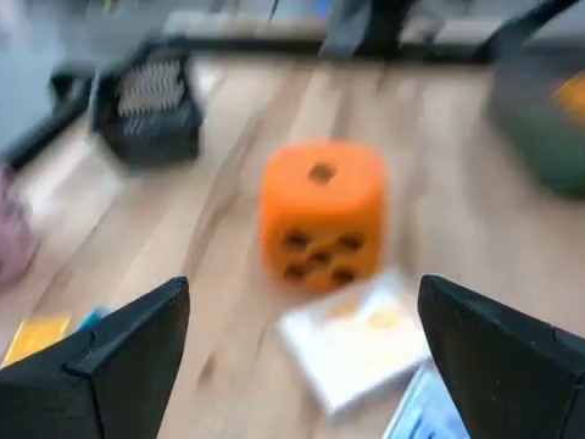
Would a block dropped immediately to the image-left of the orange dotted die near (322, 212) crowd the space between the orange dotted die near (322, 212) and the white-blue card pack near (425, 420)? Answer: no
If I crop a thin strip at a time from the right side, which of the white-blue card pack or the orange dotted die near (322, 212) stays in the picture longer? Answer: the orange dotted die
